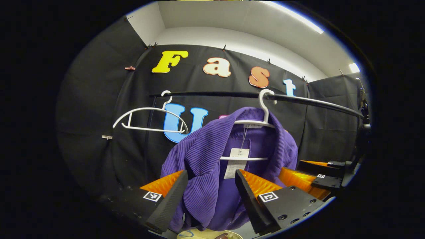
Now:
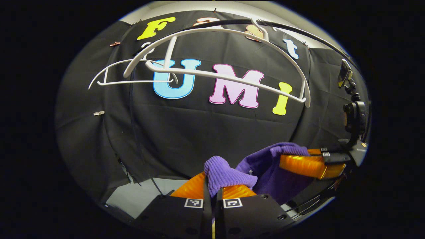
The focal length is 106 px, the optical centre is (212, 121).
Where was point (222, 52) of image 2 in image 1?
[228, 103]
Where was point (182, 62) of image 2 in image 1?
[192, 110]
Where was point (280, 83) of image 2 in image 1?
hidden
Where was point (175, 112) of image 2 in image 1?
hidden
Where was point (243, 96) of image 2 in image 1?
hidden
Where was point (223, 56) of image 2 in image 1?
[228, 107]
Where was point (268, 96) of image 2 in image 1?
hidden
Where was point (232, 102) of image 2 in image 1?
hidden
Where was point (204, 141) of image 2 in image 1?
hidden
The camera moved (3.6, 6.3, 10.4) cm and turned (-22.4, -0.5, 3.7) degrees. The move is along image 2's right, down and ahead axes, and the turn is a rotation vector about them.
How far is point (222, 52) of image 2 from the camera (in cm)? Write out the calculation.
Match in image 1: (228, 103)
Lens distortion: too large to triangulate
Depth by eye ≈ 54.9 cm
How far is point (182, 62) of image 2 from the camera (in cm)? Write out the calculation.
Match in image 1: (192, 110)
Lens distortion: too large to triangulate
Depth by eye ≈ 55.6 cm
